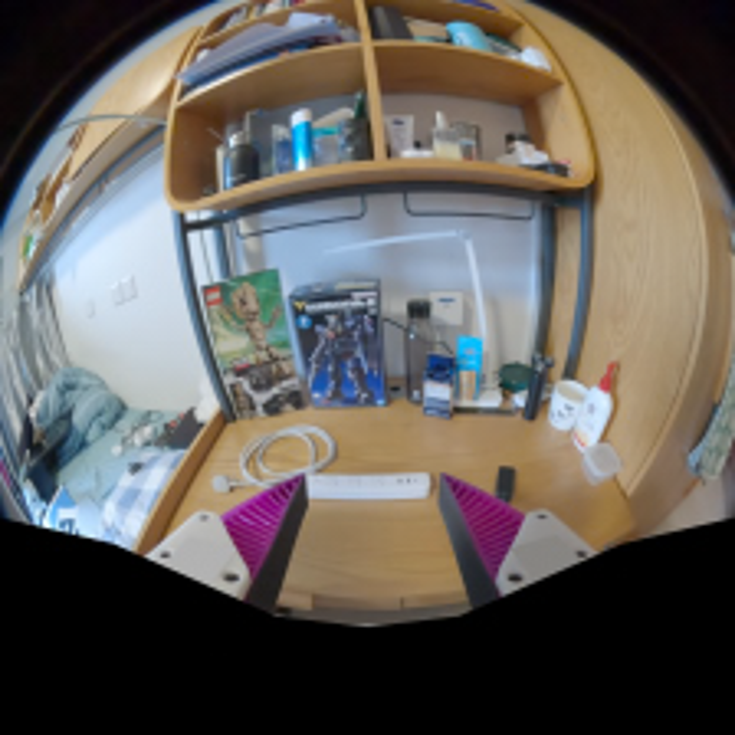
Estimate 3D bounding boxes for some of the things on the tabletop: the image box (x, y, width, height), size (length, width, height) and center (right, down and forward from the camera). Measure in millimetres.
1. white power strip: [305, 472, 125, 27]; [221, 36, 28]; [-1, 219, 478] mm

